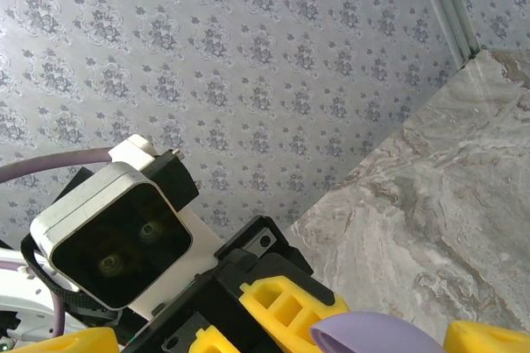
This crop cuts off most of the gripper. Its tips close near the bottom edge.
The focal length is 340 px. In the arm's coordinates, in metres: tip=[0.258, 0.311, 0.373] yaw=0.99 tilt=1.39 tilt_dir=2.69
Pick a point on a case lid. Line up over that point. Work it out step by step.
Case lid: pixel (390, 351)
Spot straight below the gripper: below the image
Offset right in the image ≈ 0.026 m
Offset up in the image ≈ -0.009 m (as if seen from straight overhead; perspective puts the point's pixel above the landing spot)
Image right, in the arm's axes = (cos(yaw), sin(yaw)) = (cos(0.99), sin(0.99)) = (0.549, 0.836)
Image up, in the arm's axes = (-sin(yaw), cos(yaw)) = (-0.836, 0.549)
Move = offset right · image right + offset up · image up = 0.026 · (0.549, 0.836) + (-0.009) · (-0.836, 0.549) = (0.022, 0.017) m
New position = tip + move = (0.258, 0.311) + (0.022, 0.017) = (0.280, 0.328) m
Length of the move = √(0.022² + 0.017²) = 0.028 m
Lined up to begin with (within 0.02 m)? 0.028 ≥ 0.02, so no
